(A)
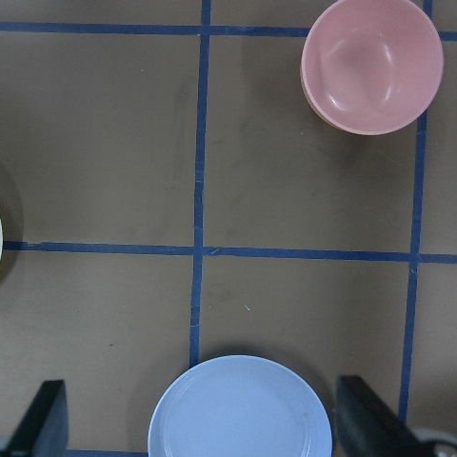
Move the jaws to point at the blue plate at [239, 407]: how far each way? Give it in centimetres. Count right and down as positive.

(7.0, 18.1)

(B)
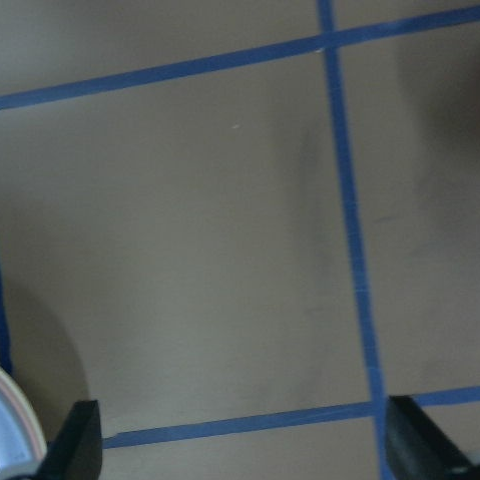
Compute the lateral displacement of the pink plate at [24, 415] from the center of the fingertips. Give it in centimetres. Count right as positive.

-12.7

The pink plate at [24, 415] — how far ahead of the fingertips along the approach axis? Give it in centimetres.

12.7

